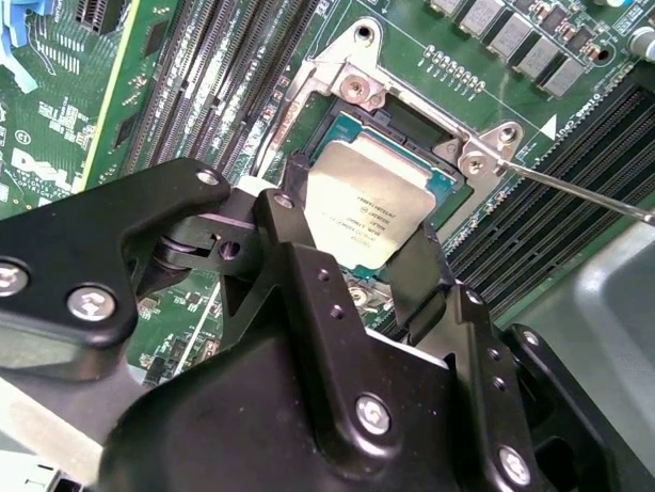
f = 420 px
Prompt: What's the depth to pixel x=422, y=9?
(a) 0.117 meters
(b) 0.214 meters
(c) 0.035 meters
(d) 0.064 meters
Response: a

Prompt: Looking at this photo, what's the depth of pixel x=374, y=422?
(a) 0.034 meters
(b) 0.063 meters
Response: b

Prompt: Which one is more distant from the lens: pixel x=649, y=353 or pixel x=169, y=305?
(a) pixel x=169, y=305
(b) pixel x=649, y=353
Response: a

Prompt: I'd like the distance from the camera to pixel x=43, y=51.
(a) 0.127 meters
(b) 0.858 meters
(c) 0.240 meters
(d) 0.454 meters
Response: a

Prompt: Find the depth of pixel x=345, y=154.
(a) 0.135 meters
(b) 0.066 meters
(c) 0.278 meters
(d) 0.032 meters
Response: a

